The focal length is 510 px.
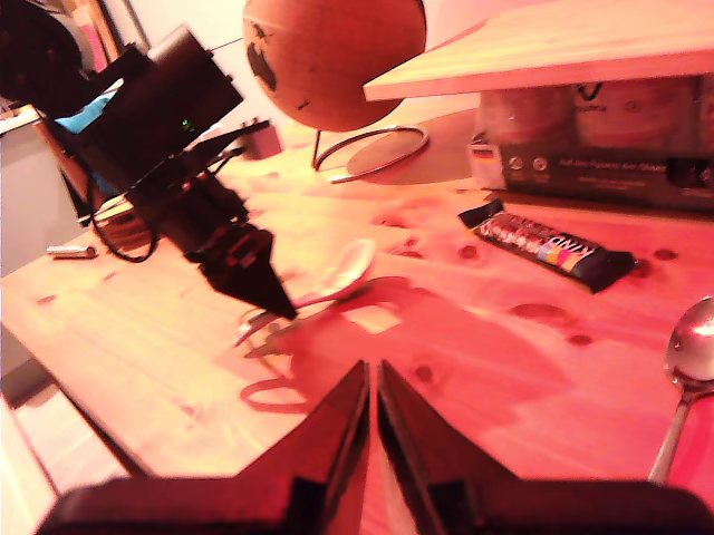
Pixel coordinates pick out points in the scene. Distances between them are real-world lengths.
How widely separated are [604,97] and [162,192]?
1.213ft

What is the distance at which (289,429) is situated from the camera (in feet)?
1.15

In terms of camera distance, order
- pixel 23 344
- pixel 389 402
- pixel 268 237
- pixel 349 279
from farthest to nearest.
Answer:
pixel 23 344, pixel 349 279, pixel 268 237, pixel 389 402

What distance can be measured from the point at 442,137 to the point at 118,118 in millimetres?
524

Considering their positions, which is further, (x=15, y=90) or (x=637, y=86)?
(x=637, y=86)

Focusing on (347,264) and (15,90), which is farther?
(347,264)

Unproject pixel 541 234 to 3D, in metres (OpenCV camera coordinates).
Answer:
(0.151, -0.028, 0.432)

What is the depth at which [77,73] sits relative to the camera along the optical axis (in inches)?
12.48

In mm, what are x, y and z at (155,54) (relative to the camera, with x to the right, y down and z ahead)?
(-140, -145, 345)

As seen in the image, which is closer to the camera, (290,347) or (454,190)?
(290,347)

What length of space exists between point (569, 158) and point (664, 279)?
16.2 centimetres

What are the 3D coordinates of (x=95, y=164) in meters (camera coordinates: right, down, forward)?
(-0.185, -0.071, 0.351)

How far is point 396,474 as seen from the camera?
0.318ft

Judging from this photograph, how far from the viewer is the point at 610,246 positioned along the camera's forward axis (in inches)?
16.53

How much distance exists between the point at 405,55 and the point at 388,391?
642 millimetres

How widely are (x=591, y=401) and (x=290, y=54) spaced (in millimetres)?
528

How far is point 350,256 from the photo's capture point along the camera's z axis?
0.51 metres

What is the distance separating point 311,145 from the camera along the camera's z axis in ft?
3.12

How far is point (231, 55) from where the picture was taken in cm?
175.9

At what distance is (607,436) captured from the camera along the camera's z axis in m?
0.28

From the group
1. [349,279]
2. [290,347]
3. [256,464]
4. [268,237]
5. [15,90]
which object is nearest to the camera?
[256,464]

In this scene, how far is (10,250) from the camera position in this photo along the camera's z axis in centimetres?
174.5

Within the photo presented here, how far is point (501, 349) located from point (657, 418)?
0.10 m
